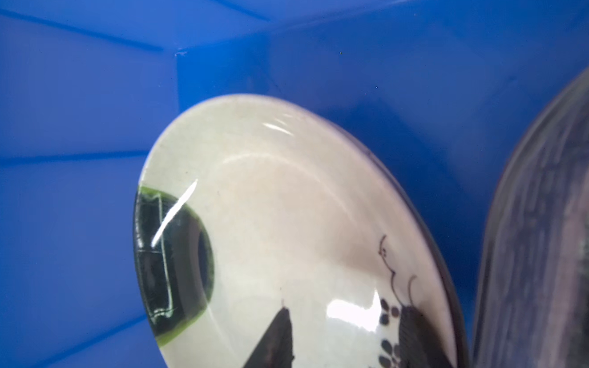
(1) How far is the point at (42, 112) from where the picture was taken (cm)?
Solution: About 17 centimetres
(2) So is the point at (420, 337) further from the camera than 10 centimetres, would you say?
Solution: Nope
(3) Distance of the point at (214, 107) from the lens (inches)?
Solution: About 5 inches
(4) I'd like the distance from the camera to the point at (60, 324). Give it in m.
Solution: About 0.18 metres
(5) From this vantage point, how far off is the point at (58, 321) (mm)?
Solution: About 184 millimetres
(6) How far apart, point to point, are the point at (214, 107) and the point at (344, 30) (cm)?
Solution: About 6 centimetres
